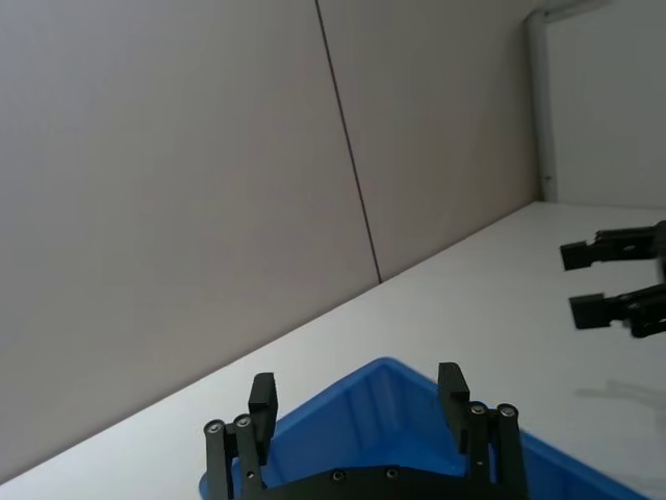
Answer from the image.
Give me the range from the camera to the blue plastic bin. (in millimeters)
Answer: 355 mm.
